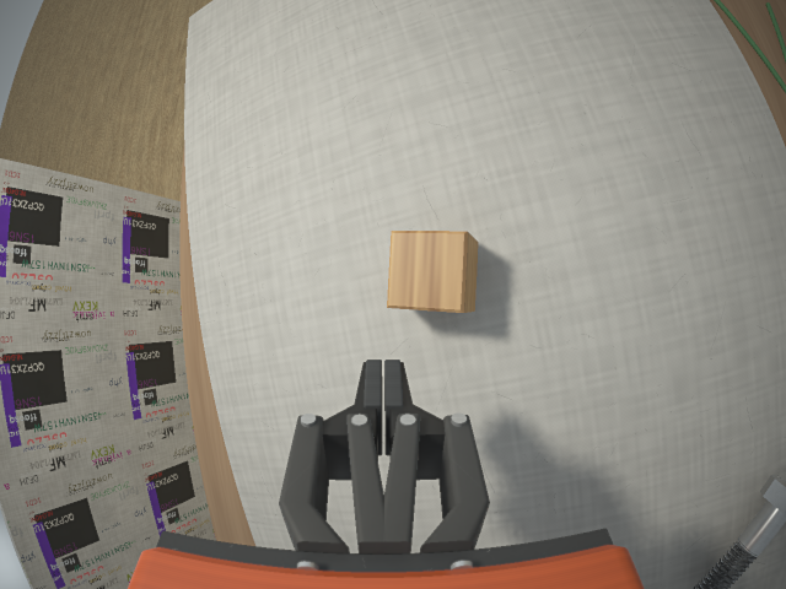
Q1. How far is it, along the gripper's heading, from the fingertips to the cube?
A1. 47 mm

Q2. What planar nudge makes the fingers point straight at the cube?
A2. Right: 23 mm; up: 27 mm

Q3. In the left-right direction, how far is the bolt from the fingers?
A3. Right: 199 mm

